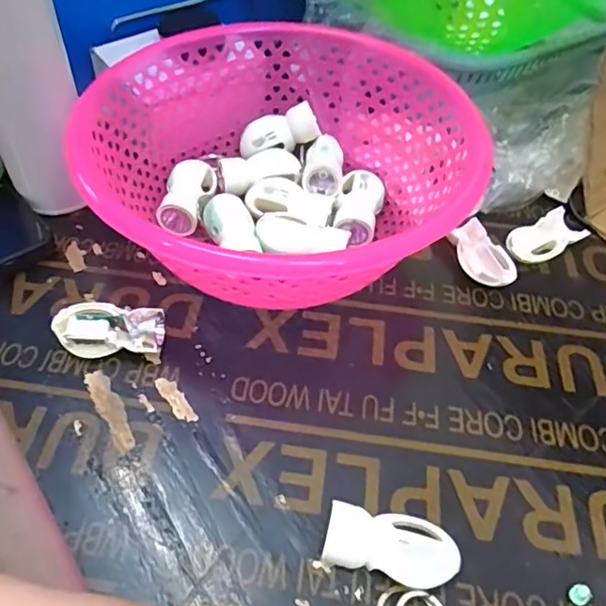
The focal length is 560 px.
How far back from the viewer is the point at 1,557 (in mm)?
260

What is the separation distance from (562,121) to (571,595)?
32.2 cm

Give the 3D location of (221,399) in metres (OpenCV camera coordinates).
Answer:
(-0.049, 0.058, 0.333)

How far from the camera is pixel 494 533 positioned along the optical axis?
0.966 feet

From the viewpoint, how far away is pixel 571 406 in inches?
13.58

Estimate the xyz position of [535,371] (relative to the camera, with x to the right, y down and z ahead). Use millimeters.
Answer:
(146, 43, 359)

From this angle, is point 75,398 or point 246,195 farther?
point 246,195

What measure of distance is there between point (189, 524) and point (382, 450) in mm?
114

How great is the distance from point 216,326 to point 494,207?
23.3 centimetres

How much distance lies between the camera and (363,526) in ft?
0.917

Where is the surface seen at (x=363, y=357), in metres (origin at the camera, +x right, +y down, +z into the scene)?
(0.038, 0.035, 0.356)

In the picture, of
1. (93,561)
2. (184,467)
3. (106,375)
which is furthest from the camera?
(106,375)

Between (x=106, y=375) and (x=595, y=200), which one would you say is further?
(x=595, y=200)

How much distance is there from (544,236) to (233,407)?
0.262m

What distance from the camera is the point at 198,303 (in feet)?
1.237

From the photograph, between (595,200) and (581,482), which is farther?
(595,200)

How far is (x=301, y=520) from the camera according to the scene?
291 mm

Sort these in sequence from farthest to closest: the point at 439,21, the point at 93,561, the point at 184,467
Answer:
the point at 439,21
the point at 184,467
the point at 93,561

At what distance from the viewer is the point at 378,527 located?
0.914ft

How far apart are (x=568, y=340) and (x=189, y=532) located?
268 mm

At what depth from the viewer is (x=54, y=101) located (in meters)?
0.432

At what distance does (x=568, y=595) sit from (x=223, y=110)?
1.306ft

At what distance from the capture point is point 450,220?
11.98 inches
